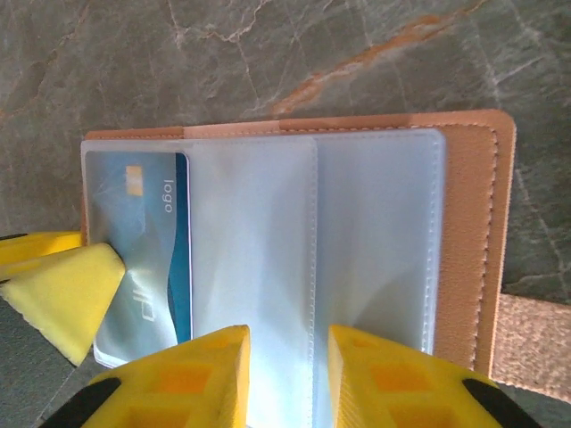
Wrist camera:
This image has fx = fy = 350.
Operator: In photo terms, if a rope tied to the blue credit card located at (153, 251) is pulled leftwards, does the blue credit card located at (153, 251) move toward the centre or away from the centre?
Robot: Away from the centre.
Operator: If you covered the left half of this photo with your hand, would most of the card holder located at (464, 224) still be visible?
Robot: Yes.
